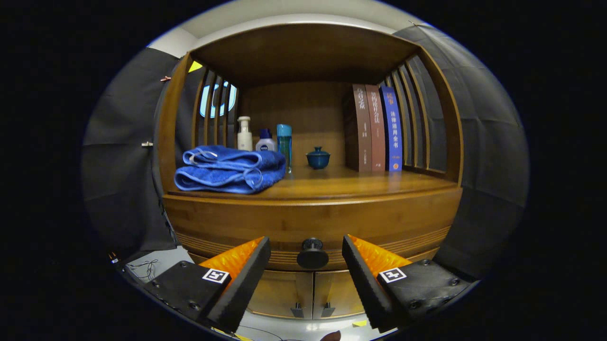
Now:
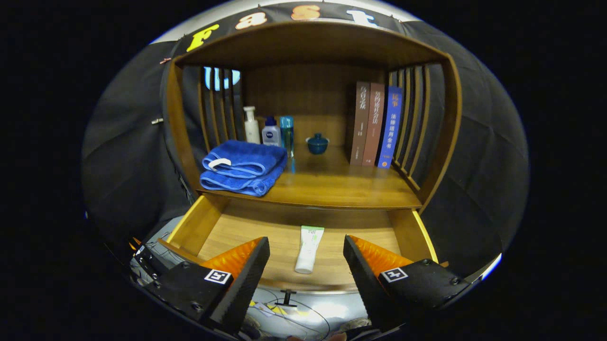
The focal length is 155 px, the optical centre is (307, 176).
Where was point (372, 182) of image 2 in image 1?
[392, 179]
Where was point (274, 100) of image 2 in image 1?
[270, 118]
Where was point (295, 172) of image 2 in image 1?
[296, 180]
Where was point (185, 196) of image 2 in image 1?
[168, 232]
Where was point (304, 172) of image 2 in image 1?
[307, 179]
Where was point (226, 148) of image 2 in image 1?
[214, 149]
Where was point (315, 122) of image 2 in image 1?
[313, 140]
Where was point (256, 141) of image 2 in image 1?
[248, 150]
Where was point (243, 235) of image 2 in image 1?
hidden
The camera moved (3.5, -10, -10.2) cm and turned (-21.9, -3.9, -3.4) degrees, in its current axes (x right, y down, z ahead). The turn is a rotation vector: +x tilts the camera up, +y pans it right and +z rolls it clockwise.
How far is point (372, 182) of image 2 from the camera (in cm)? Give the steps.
In image 1: (392, 179)
Lens distortion: too large to triangulate
Estimated depth: about 34.8 cm
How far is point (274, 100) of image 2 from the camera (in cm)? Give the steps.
In image 1: (270, 118)
Lens distortion: too large to triangulate
Estimated depth: about 48.5 cm
